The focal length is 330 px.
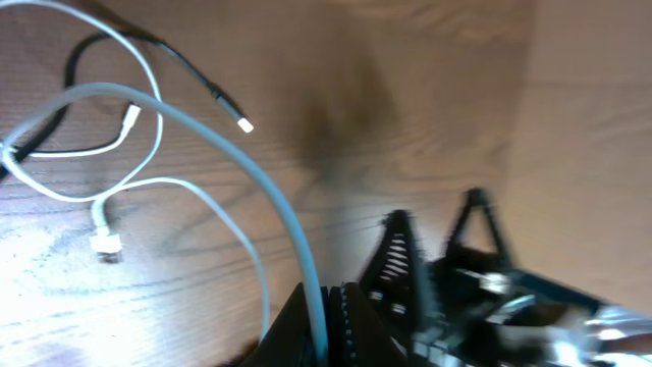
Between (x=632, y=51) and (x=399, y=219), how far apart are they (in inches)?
24.08

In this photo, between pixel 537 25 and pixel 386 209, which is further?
pixel 537 25

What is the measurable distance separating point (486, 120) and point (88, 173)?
2.002 ft

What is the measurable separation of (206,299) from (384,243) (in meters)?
0.204

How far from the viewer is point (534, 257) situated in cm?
72.6

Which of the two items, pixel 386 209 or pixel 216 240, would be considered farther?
pixel 386 209

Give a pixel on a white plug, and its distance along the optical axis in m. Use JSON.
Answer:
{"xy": [105, 243], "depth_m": 0.261}

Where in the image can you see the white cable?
(255, 174)

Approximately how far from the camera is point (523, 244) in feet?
2.422

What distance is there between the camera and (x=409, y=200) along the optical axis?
0.515 m

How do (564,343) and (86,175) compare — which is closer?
(564,343)

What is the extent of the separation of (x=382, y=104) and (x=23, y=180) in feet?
1.166

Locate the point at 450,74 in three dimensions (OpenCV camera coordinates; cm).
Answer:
(18.7, -16.7, 50.4)

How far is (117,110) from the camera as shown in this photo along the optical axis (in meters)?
0.245

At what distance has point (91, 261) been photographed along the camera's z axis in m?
0.258

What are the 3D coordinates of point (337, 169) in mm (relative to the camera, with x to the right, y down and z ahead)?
(11, -18, 402)

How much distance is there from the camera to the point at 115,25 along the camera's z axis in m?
0.232

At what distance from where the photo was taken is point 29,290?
0.778ft

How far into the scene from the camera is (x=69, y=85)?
22.4 cm
